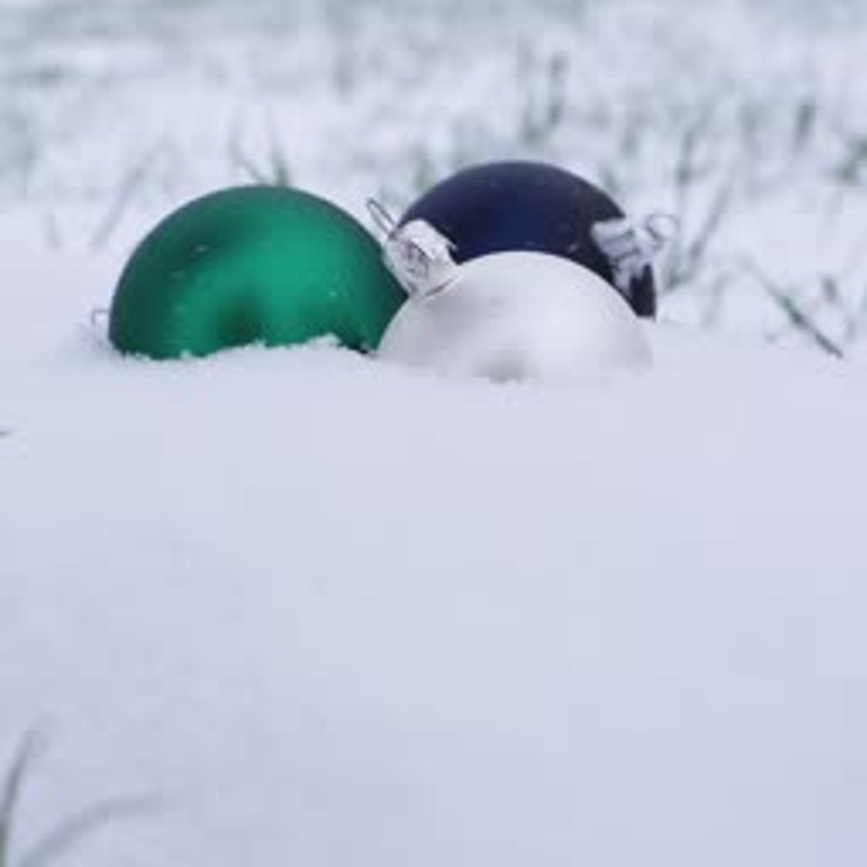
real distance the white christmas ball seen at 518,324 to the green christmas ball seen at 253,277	2.3 inches
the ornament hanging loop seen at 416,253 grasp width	0.5 inches
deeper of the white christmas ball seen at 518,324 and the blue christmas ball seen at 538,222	the blue christmas ball
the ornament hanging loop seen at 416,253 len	0.9 inches
